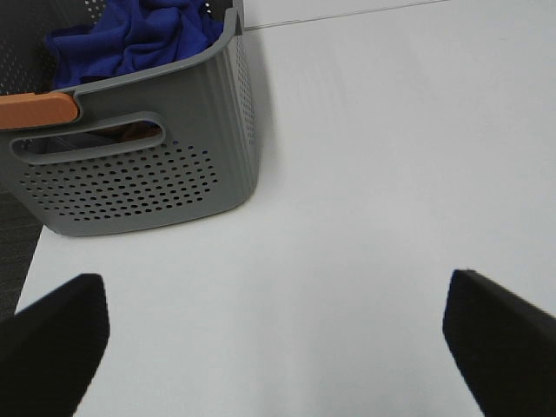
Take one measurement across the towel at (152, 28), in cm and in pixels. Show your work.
True size ≈ 21.5 cm
Opposite edges: (50, 52), (211, 15)
Apparent size = √((211 − 50)² + (52 − 15)²) = 165 px
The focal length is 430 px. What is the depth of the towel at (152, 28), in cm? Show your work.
Depth = focal length × true size / apparent size = 430 × 21.5 / 165 = 56.0 cm
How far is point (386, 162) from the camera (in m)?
0.479
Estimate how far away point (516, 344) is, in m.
0.091
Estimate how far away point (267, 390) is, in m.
0.340
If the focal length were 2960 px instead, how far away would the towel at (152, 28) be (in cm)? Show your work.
Depth = focal length × true size / apparent size = 2960 × 21.5 / 165 = 385.7 cm
